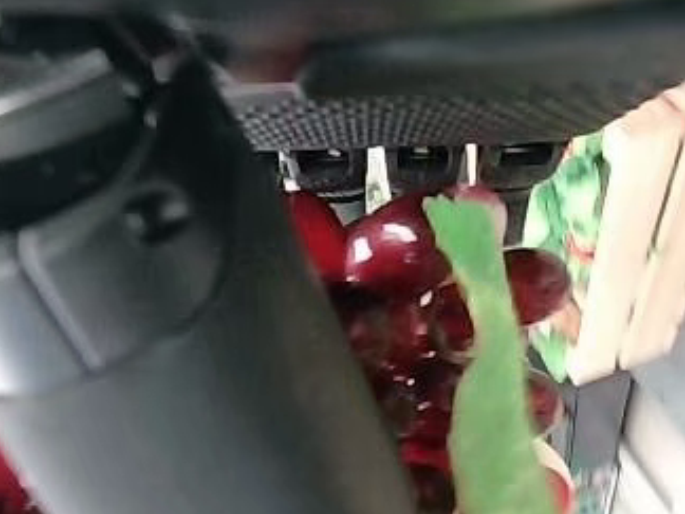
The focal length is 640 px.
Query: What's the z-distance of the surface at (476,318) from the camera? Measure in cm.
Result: 10.6 cm
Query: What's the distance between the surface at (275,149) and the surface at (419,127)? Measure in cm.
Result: 2.0 cm
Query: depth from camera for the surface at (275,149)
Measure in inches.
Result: 3.6 in
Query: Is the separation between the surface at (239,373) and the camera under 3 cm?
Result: No
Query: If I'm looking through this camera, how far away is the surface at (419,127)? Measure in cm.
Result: 8.6 cm
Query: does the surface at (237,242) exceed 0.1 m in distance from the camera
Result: No
